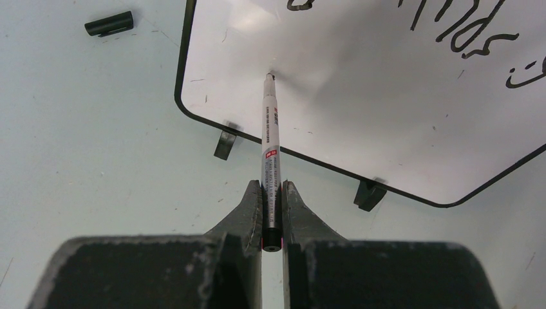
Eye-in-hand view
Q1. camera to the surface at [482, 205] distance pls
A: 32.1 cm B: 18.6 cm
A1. A: 32.1 cm

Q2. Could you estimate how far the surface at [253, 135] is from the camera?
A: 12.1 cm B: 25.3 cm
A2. B: 25.3 cm

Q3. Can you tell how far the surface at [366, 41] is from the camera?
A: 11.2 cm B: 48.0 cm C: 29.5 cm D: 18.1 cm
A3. D: 18.1 cm

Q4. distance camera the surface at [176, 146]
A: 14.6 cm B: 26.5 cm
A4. B: 26.5 cm

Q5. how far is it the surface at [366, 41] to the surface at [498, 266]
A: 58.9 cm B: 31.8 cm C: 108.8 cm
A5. B: 31.8 cm

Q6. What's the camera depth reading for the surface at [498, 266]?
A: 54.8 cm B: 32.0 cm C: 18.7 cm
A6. B: 32.0 cm

